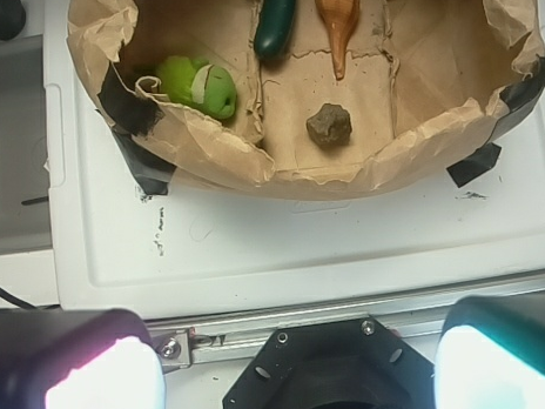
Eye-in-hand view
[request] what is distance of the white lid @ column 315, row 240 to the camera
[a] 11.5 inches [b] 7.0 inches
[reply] [a] 11.5 inches
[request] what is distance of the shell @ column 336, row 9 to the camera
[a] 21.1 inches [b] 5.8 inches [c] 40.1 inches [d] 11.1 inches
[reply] [d] 11.1 inches
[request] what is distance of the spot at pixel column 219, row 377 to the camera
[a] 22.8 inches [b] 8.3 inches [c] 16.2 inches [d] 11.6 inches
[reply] [d] 11.6 inches
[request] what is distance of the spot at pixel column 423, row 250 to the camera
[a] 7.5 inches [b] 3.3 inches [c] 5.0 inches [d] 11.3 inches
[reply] [d] 11.3 inches
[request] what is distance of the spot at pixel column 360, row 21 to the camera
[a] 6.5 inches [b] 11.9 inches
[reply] [b] 11.9 inches
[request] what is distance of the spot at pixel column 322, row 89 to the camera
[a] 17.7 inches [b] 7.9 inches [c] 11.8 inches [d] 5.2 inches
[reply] [c] 11.8 inches
